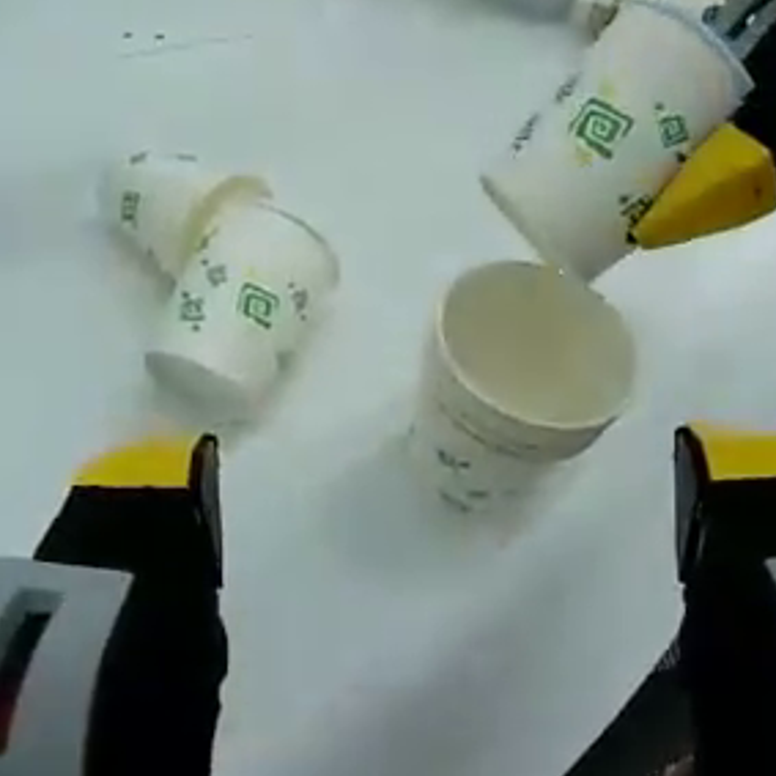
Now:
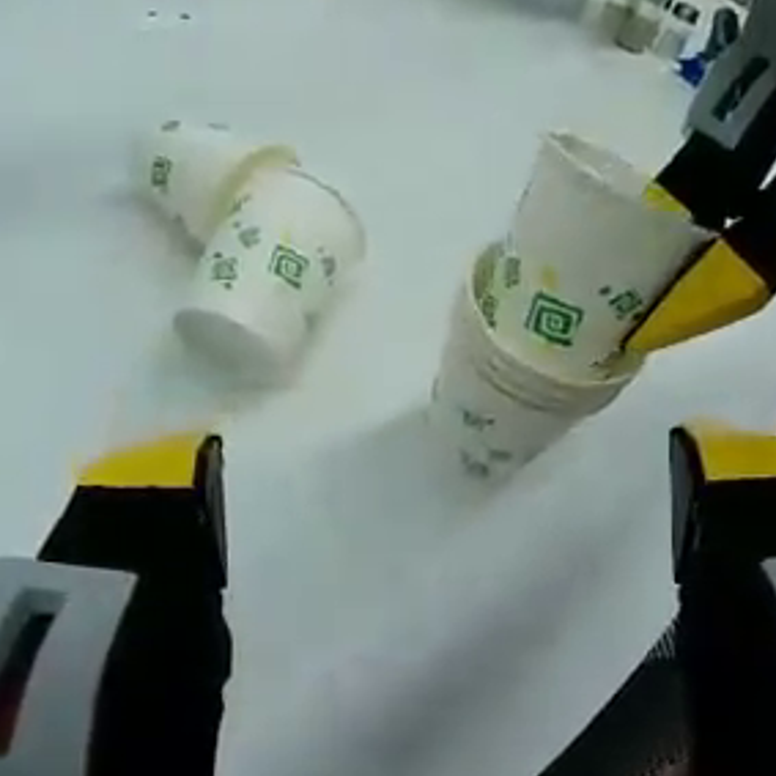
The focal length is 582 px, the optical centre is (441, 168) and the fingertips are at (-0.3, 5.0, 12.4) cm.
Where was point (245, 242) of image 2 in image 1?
[212, 281]
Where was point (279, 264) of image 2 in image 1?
[247, 303]
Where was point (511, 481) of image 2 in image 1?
[493, 515]
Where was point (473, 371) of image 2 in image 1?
[444, 417]
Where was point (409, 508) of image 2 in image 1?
[391, 547]
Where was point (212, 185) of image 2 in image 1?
[180, 219]
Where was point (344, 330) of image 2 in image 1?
[320, 363]
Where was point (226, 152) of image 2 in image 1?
[194, 184]
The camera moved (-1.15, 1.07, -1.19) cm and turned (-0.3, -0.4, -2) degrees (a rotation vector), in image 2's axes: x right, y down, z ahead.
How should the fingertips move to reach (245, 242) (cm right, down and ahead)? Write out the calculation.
Same point in image 1: (212, 281)
Lens distortion: too large to triangulate
Estimated depth ≈ 24.1 cm
Right of the camera ≈ -8.5 cm
Down from the camera ≈ 3.2 cm
From the fingertips = (right, down, depth) − fingertips = (-8.5, 3.2, 24.1) − (-0.3, 5.0, 12.4) = (-8.2, -1.8, 11.7) cm
Between the fingers? no
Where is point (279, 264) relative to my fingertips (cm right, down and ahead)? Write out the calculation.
Same point in image 1: (247, 303)
Lens distortion: too large to triangulate
Estimated depth ≈ 23.9 cm
Right of the camera ≈ -6.9 cm
Down from the camera ≈ 4.1 cm
From the fingertips = (right, down, depth) − fingertips = (-6.9, 4.1, 23.9) − (-0.3, 5.0, 12.4) = (-6.6, -0.9, 11.5) cm
Between the fingers? no
